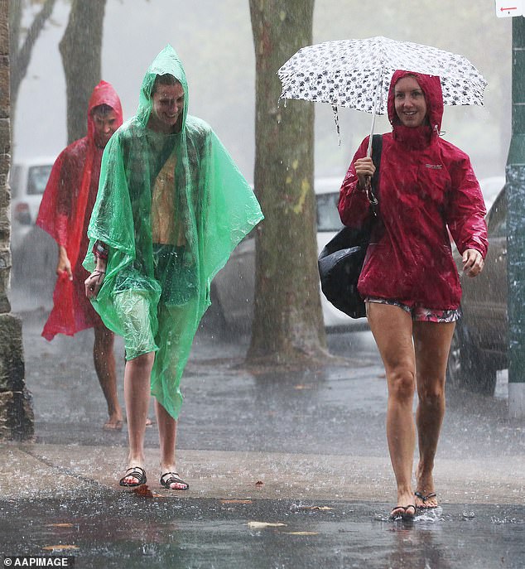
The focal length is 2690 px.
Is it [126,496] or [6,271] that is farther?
[6,271]

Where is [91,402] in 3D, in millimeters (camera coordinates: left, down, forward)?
(1321, 909, 20766)

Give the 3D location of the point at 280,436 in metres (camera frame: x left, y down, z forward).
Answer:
(-0.12, 0.98, 17.45)

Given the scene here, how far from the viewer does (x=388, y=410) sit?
36.8 ft

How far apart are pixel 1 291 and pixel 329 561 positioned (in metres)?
5.79

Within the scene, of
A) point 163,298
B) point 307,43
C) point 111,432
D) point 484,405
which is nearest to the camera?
point 163,298

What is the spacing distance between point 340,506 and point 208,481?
1.37m

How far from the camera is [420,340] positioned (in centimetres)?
1137

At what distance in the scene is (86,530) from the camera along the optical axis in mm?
10211

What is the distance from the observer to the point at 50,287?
4444 centimetres

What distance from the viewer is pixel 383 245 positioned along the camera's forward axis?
37.0ft

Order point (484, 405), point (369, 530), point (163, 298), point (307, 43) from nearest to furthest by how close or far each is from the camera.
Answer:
point (369, 530) → point (163, 298) → point (484, 405) → point (307, 43)

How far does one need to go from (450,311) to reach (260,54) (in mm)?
13849

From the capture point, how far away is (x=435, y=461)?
14914 mm

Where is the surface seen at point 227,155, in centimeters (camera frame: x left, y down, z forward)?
(17, -63, 1307)

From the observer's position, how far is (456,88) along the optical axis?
1205cm

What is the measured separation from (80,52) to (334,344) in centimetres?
852

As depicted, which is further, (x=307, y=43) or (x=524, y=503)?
(x=307, y=43)

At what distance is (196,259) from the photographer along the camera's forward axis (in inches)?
497

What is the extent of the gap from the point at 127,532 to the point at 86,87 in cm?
2712

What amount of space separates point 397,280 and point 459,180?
1.72 ft

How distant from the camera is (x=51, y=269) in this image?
4400 cm

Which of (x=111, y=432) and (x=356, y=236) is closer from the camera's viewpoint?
(x=356, y=236)
